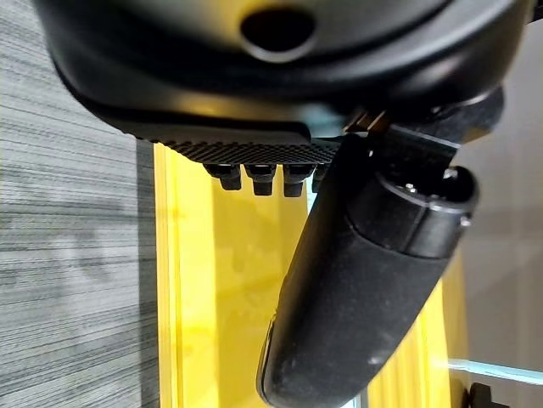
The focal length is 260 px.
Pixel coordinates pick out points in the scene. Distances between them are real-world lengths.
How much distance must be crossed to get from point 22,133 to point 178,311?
1.436 ft

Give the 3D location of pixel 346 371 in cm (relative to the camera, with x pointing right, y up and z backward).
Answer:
(2.3, -5.7, -9.3)

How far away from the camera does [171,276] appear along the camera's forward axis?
0.468m

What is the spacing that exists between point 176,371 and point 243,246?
0.266 m

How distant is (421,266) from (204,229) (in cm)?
49.0

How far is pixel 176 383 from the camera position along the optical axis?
0.451 m

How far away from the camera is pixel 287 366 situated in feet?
0.316

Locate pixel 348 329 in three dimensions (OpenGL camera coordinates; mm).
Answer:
(22, -38, -86)

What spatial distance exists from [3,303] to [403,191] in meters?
0.650

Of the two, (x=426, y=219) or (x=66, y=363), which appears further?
(x=66, y=363)

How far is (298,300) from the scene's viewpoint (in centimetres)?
8.9

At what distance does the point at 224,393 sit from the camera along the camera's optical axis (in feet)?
1.712

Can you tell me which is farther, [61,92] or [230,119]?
[61,92]

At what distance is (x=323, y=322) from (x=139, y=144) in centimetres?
70.0

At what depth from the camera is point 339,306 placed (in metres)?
0.083

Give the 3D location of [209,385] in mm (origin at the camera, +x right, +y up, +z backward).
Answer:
(-143, -331, -499)

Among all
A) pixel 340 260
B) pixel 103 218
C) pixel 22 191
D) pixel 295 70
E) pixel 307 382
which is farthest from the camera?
pixel 103 218

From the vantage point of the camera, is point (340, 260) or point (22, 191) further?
point (22, 191)

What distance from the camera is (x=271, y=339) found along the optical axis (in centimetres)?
10.6

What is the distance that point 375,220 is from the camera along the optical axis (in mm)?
68

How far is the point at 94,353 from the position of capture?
0.531 m

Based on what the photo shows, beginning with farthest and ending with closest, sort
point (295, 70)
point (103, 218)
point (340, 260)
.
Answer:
1. point (103, 218)
2. point (340, 260)
3. point (295, 70)

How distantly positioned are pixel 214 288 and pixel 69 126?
0.449m
